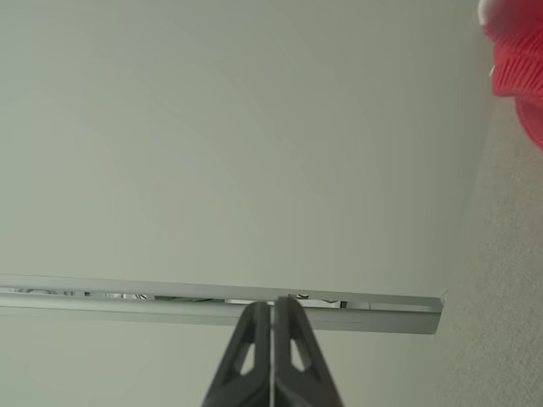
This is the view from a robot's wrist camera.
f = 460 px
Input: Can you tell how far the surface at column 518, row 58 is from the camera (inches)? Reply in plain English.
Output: Its depth is about 7.1 inches.
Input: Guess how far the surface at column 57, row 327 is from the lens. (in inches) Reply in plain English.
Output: Depth: 26.6 inches.
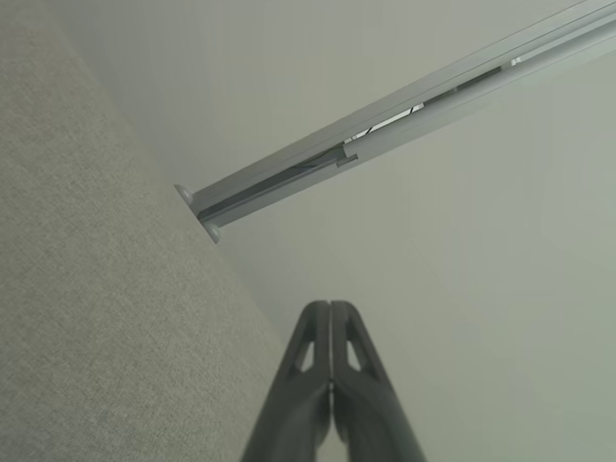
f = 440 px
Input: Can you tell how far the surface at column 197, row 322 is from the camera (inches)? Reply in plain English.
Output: Its depth is about 12.1 inches.
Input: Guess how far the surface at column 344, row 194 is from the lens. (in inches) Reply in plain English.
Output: Depth: 26.4 inches.
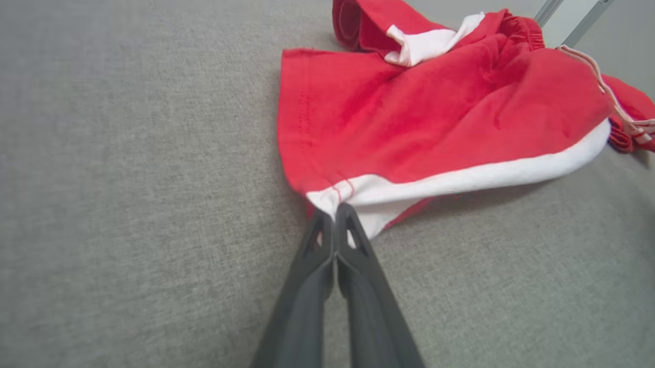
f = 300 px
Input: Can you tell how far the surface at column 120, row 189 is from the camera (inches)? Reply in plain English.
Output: Its depth is about 4.6 inches.
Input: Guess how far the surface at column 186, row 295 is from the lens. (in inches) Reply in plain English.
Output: Depth: 4.0 inches.
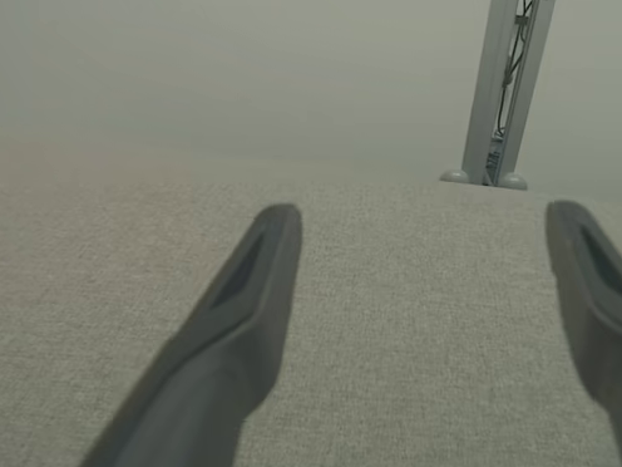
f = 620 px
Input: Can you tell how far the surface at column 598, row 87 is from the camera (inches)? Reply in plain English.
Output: Its depth is about 26.2 inches.
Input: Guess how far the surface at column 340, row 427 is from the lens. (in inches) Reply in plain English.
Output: Depth: 10.2 inches.
